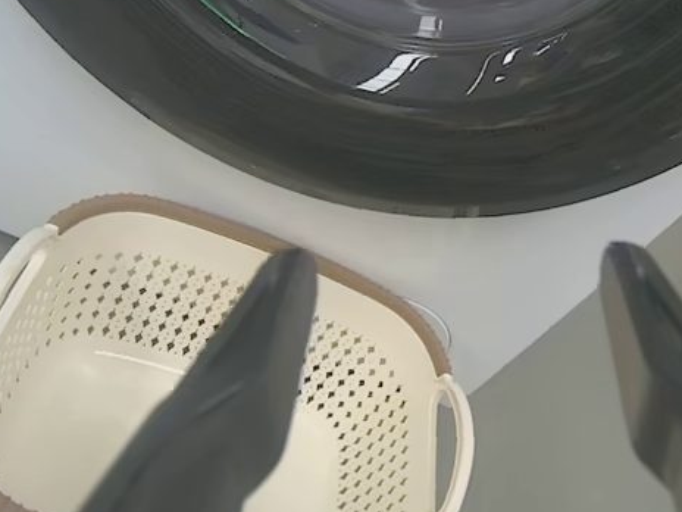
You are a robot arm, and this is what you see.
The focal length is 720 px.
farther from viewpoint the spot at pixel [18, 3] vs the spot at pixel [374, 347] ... spot at pixel [374, 347]
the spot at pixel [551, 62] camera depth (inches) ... 14.1
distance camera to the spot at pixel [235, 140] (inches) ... 16.1
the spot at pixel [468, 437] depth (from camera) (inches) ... 18.3
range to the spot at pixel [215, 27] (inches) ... 14.6
